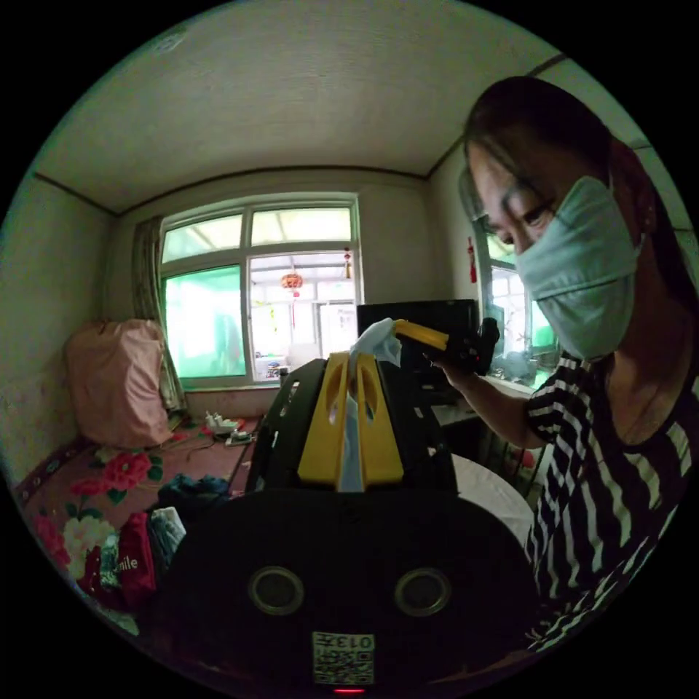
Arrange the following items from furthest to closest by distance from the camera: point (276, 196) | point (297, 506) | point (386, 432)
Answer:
point (276, 196)
point (386, 432)
point (297, 506)

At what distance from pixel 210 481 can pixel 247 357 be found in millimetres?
971

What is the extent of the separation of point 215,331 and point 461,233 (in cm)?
208.2

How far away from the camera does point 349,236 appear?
5.048 feet

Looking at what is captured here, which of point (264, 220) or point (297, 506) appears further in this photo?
point (264, 220)

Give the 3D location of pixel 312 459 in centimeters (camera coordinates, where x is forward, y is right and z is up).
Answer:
(6.6, -1.4, -3.7)

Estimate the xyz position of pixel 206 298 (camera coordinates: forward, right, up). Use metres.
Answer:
(1.388, -1.189, 0.455)

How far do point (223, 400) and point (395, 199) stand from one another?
2.139 metres

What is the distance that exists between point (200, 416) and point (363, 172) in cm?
241.5

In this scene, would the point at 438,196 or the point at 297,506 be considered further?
the point at 438,196

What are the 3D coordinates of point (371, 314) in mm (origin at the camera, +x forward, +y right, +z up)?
(1437, 137, 283)

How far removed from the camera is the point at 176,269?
4.143ft

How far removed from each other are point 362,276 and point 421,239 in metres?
0.646

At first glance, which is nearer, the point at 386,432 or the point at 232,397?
the point at 386,432

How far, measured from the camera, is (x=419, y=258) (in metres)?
1.555

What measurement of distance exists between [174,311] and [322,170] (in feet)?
5.631

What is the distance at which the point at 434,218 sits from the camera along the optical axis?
153.1 centimetres

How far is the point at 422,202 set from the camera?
4.913ft

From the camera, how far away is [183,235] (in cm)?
126.2

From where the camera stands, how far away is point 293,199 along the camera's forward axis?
1.336m

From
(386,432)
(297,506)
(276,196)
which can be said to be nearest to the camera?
(297,506)

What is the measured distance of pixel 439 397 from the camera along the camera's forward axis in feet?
4.589

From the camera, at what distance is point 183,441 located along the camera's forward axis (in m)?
0.975
